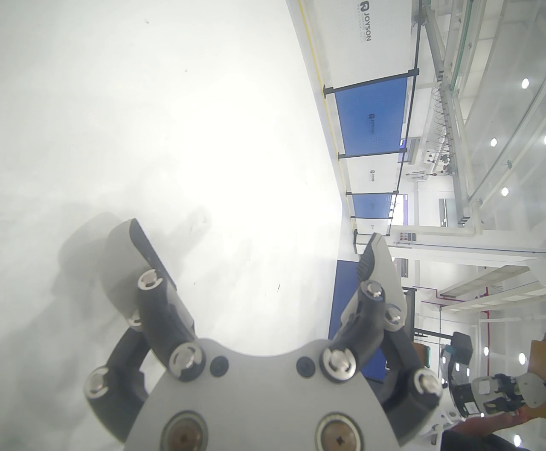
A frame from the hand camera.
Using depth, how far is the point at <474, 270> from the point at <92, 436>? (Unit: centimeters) Estimated: 1035cm.
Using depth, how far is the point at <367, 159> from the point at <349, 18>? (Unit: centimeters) I'd say 232cm.
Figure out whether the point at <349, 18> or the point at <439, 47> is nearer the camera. Looks like the point at <349, 18>.
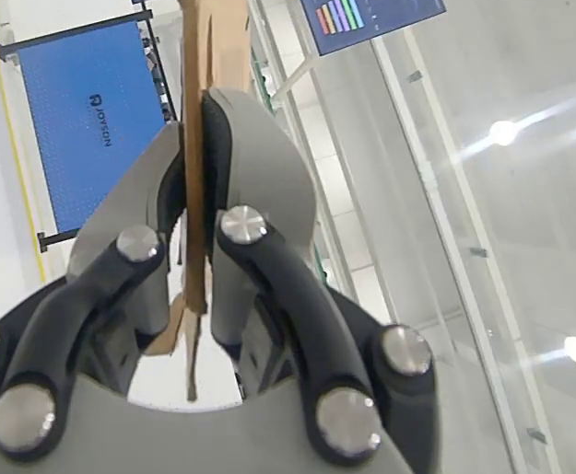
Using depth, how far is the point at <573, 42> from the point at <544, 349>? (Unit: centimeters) Estimated: 326cm.
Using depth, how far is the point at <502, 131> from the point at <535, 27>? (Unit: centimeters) I'd say 112cm.
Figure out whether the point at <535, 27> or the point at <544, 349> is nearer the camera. Looks like the point at <535, 27>.
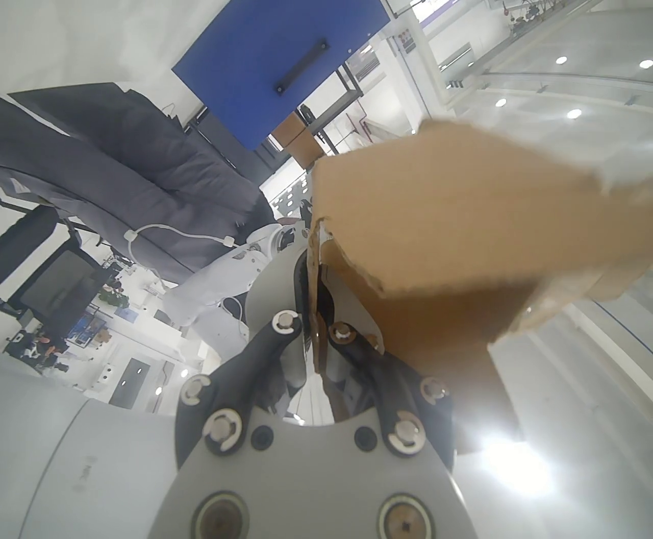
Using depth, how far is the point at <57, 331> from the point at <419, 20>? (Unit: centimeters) Estimated: 775cm.
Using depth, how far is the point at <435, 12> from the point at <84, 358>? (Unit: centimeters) I'd say 969cm.
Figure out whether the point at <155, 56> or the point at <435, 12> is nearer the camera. Looks like the point at <155, 56>.
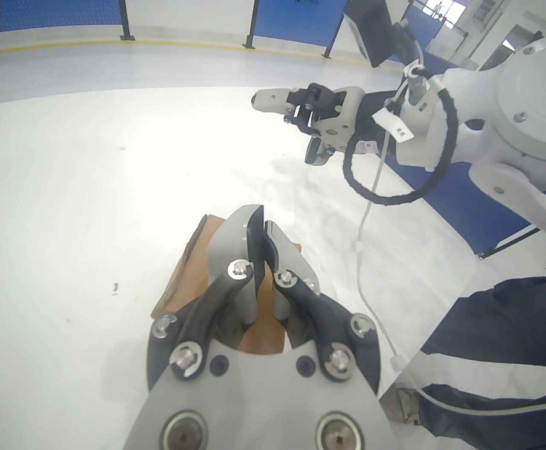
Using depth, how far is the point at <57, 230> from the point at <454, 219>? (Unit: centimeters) Estimated: 61cm.
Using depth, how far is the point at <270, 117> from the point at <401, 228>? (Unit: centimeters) I'd say 34cm.
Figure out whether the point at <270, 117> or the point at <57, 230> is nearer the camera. Looks like the point at <57, 230>.
